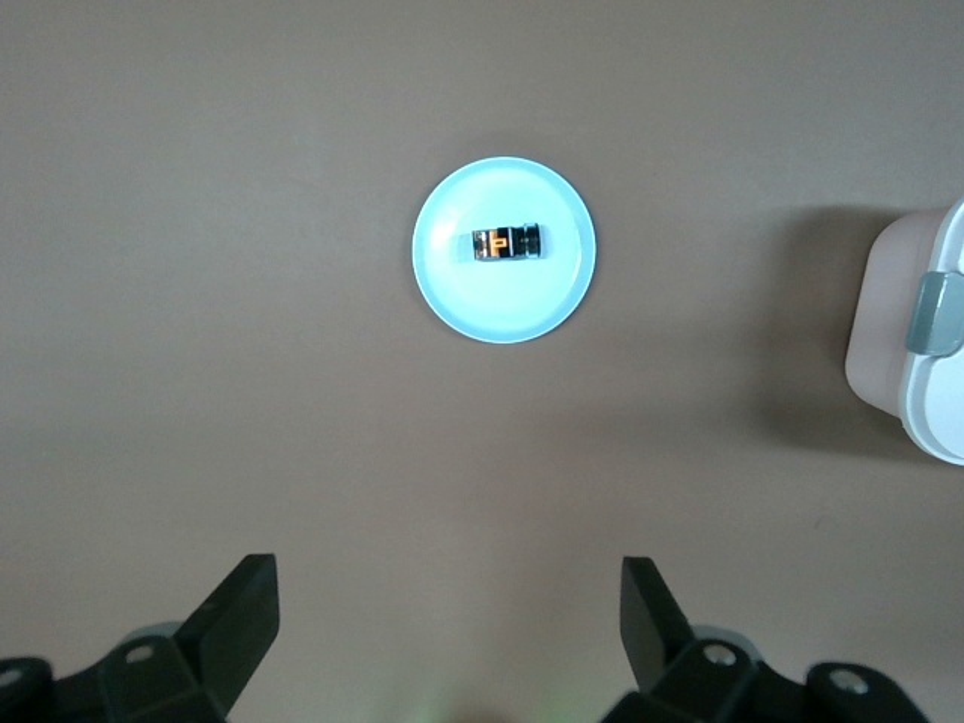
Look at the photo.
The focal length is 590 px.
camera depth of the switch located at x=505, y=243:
56.9 centimeters
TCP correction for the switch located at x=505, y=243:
2.8 centimeters right and 14.7 centimeters up
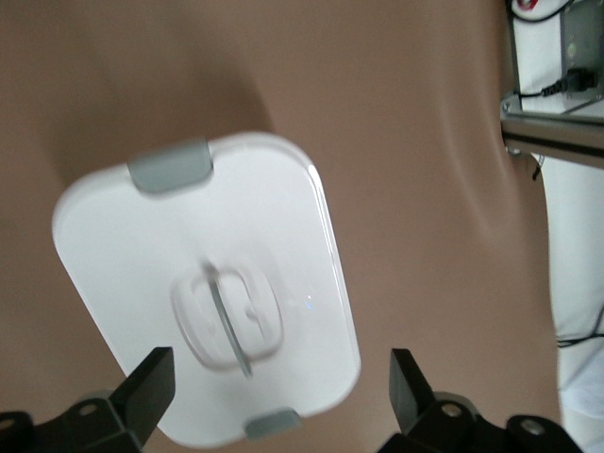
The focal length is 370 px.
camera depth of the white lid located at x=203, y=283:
34.3 centimeters
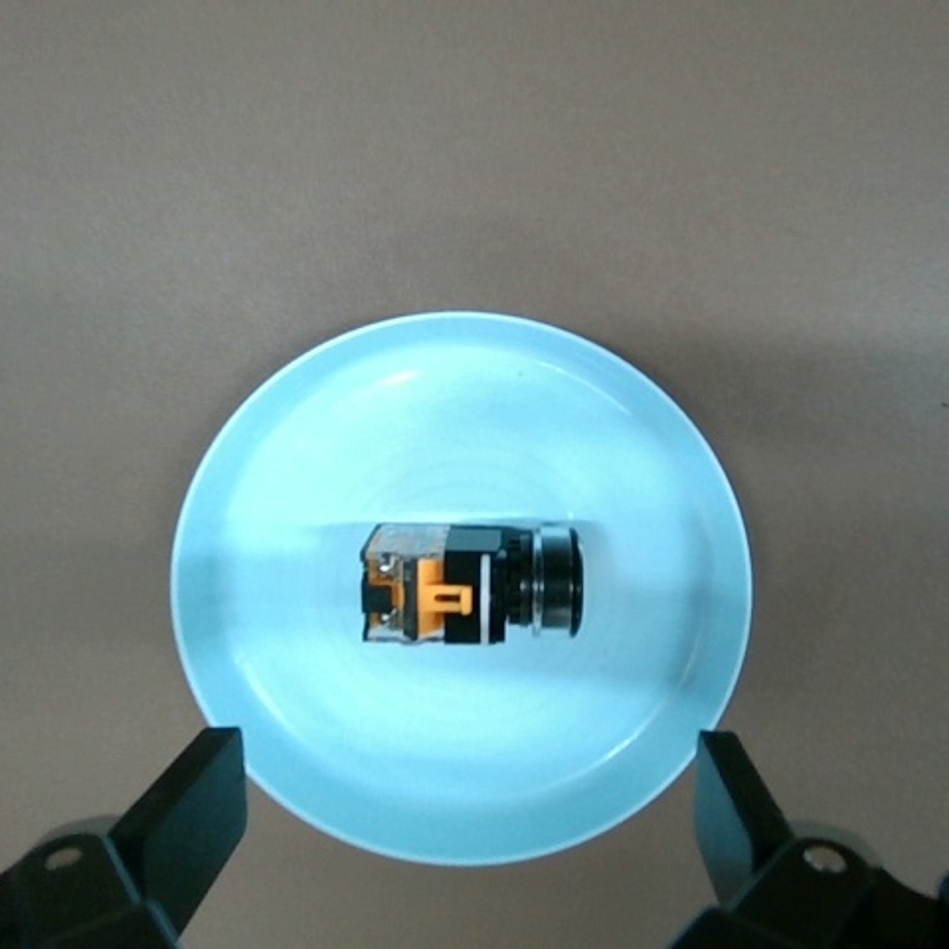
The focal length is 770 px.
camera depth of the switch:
22.5 centimeters
